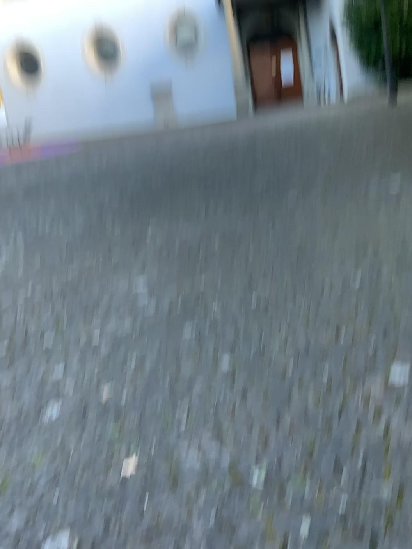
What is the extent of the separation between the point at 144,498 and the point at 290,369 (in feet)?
2.63

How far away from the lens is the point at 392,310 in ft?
9.01

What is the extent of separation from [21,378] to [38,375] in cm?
8

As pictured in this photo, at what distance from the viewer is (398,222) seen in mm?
3806

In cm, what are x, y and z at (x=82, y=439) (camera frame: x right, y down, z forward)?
(-44, 59, 228)

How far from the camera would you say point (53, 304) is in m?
3.65

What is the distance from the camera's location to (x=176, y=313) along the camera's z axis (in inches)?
126

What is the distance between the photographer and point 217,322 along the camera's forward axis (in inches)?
118

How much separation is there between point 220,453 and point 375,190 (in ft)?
9.98

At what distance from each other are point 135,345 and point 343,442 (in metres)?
1.24

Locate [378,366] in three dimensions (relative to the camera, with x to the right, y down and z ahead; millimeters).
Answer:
(633, 336, 2349)

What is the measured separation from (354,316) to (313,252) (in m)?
0.93

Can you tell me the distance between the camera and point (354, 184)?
4.84 meters

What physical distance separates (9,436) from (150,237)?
2.33 m

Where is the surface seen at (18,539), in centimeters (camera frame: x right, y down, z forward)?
(-54, 76, 185)

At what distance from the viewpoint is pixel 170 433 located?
2.20 metres

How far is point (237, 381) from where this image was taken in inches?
96.5

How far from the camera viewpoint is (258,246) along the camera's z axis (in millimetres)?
3940
